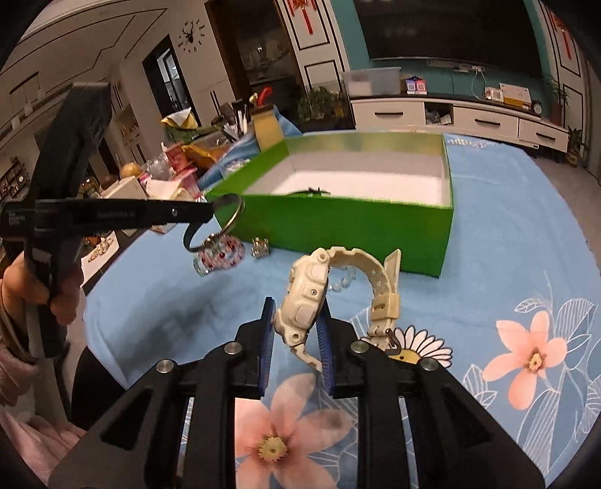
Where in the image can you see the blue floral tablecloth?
(507, 301)

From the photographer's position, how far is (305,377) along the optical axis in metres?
0.15

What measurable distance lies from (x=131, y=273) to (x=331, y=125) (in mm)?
1782

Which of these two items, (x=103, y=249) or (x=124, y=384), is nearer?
(x=124, y=384)

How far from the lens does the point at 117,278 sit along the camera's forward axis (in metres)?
0.33

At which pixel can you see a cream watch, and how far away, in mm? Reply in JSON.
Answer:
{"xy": [303, 297], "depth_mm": 100}

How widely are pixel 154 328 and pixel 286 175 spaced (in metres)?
0.33

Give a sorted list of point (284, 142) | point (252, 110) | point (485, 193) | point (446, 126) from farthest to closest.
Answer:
1. point (446, 126)
2. point (252, 110)
3. point (284, 142)
4. point (485, 193)

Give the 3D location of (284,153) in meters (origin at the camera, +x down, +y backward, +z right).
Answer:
(-0.166, -0.399, -0.023)

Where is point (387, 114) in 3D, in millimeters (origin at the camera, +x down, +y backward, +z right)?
(-1034, -1524, 710)

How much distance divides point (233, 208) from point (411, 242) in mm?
194

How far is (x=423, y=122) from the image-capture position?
1424mm

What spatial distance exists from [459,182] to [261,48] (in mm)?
4440

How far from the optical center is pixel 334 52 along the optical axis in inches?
60.78

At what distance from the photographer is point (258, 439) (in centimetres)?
11.6

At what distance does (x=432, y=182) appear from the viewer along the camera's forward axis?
292 mm

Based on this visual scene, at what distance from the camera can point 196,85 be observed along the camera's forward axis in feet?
7.63

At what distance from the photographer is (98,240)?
495 millimetres

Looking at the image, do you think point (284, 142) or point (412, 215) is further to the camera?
point (284, 142)
